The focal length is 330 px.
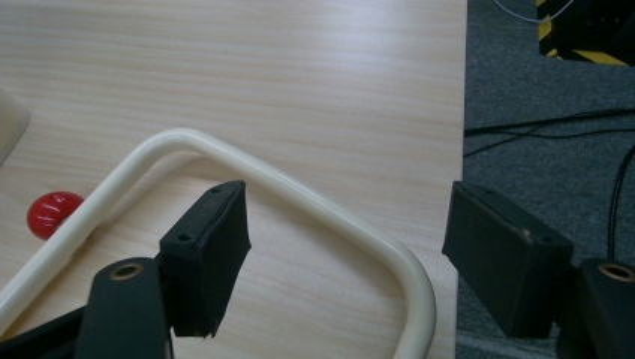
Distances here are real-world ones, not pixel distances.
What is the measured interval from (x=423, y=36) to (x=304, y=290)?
0.18 m

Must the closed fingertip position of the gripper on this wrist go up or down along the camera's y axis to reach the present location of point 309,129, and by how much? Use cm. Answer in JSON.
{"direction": "up", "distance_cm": 3.5}

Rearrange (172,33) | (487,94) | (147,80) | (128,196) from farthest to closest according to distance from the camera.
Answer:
1. (487,94)
2. (172,33)
3. (147,80)
4. (128,196)

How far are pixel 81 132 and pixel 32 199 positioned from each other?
0.157 ft

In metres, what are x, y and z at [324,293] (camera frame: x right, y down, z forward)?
(0.003, 0.051, 0.145)

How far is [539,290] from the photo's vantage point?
0.221 ft

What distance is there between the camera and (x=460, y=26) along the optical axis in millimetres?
217

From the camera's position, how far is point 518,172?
2.874ft

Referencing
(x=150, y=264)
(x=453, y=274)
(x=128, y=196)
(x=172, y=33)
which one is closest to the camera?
(x=150, y=264)

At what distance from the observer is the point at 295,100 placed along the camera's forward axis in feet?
0.65

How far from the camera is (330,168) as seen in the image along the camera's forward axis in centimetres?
17.5

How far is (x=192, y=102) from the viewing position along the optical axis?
0.21 m

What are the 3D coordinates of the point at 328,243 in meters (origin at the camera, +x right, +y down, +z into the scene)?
(0.006, 0.030, 0.156)

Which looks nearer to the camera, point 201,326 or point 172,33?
point 201,326

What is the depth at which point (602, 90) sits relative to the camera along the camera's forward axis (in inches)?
38.25

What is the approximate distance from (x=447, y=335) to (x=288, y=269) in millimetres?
73

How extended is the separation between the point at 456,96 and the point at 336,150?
3.08 inches

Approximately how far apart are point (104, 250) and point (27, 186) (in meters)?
0.07

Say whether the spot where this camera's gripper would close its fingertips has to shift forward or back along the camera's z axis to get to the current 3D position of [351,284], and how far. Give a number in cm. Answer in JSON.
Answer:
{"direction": "forward", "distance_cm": 3.4}

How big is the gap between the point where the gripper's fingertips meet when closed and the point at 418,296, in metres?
0.06

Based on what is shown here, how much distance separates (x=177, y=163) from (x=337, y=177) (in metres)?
0.09

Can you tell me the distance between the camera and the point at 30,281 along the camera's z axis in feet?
0.51

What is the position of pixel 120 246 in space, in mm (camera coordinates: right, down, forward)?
(-100, 34, 165)

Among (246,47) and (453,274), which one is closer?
(453,274)

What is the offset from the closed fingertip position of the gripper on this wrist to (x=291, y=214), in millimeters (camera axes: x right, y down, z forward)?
(-22, 11, 52)

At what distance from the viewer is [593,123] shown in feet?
3.04

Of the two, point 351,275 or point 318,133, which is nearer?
point 351,275
